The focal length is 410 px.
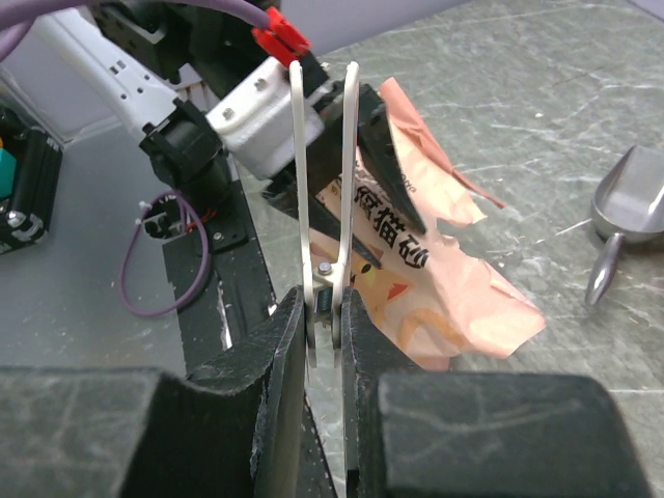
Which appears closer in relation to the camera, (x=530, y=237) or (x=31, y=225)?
(x=530, y=237)

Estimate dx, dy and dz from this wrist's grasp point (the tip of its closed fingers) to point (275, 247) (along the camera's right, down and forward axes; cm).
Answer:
(-7.8, -1.8, 38.1)

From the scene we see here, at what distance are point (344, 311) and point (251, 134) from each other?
103mm

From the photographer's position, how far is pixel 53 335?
1.663ft

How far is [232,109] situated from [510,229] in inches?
15.60

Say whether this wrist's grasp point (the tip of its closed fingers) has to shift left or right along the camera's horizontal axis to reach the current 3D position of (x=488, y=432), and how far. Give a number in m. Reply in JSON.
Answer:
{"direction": "right", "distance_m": 0.016}

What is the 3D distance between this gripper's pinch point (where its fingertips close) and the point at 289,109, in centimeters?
8.9

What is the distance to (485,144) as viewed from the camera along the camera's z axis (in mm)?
566

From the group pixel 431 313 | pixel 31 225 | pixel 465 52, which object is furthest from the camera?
pixel 465 52

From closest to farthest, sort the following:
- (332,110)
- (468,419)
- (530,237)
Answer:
(468,419) < (332,110) < (530,237)

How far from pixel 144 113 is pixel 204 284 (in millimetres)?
210

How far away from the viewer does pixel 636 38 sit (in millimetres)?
634

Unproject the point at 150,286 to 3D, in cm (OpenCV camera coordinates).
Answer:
(-24.3, 5.2, 52.3)

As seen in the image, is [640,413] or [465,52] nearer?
[640,413]

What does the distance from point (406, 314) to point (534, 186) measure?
30.8cm

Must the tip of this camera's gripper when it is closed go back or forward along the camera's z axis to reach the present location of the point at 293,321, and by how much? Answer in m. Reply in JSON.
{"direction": "back", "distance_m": 0.043}

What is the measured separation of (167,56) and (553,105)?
1.740 feet

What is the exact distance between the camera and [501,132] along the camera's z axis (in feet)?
1.88

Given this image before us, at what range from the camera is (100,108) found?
71.8cm

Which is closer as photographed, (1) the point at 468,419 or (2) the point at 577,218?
(1) the point at 468,419

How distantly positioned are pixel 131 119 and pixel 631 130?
0.62 meters

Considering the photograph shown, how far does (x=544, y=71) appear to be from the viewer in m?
0.63

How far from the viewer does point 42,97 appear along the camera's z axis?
0.67m

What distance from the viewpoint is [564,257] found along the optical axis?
45.6cm

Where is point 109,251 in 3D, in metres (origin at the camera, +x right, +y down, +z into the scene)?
(-0.322, 0.007, 0.567)

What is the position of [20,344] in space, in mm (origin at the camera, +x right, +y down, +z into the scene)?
(-402, 124, 508)

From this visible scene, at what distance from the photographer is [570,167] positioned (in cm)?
52.2
